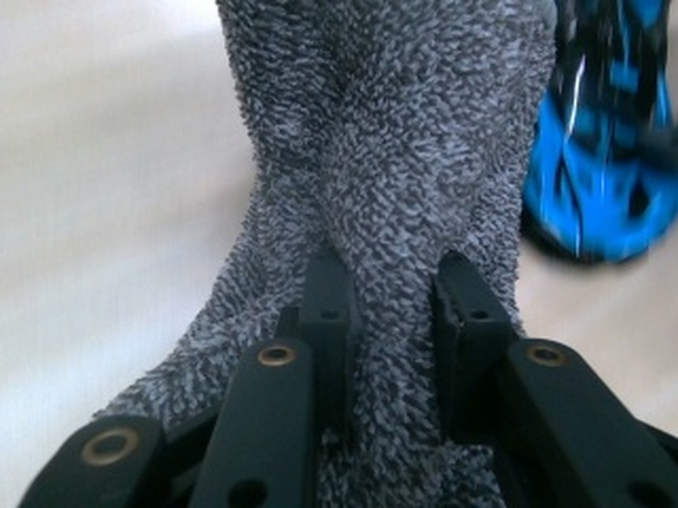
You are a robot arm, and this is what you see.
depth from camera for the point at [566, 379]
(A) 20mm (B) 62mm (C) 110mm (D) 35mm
(B) 62mm
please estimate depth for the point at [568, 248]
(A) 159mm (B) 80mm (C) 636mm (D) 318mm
(A) 159mm
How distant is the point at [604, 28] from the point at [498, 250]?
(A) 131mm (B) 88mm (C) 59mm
(A) 131mm
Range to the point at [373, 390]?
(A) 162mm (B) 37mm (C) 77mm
(C) 77mm
